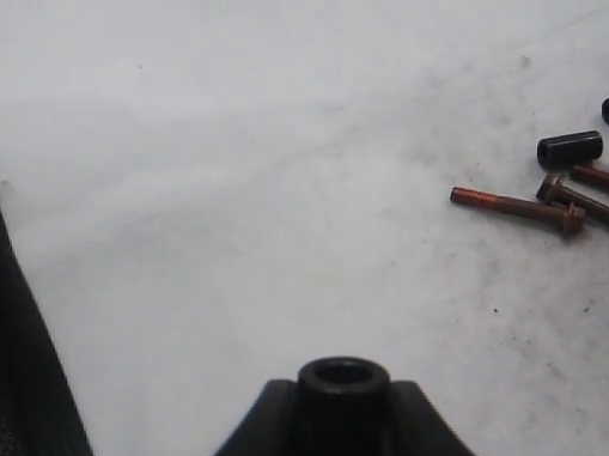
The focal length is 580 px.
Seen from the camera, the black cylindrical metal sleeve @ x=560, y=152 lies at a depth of 352 millimetres.
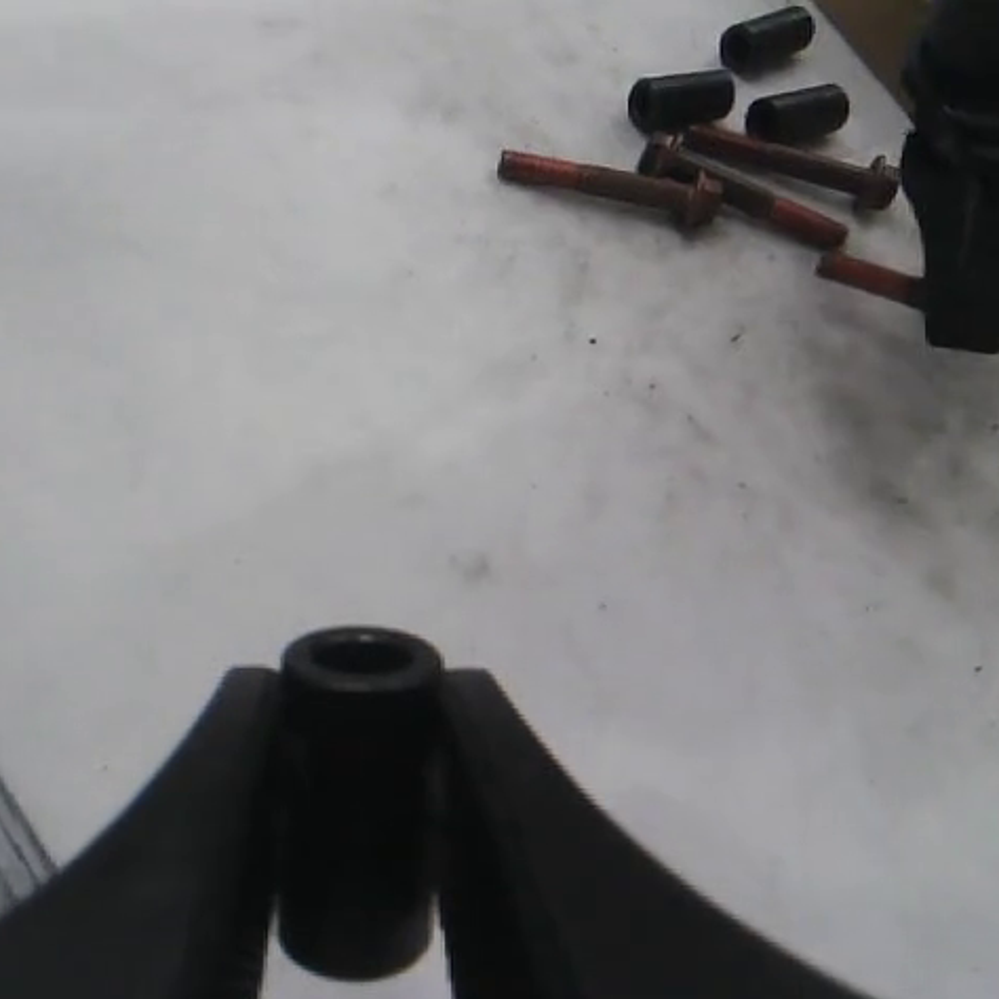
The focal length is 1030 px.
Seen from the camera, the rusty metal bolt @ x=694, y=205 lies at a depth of 349 millimetres.
